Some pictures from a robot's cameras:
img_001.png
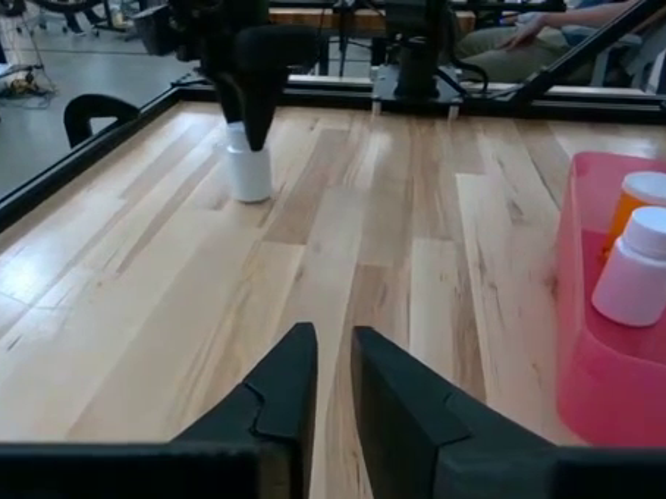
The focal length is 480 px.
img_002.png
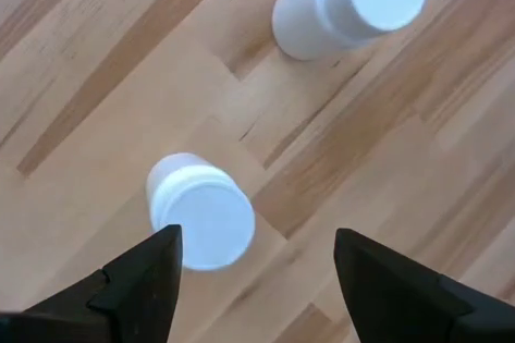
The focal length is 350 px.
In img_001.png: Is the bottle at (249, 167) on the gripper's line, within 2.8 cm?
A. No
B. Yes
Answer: A.
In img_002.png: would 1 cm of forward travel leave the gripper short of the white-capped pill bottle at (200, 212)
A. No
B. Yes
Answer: B.
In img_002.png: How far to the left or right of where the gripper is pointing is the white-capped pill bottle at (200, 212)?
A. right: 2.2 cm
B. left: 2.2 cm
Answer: B.
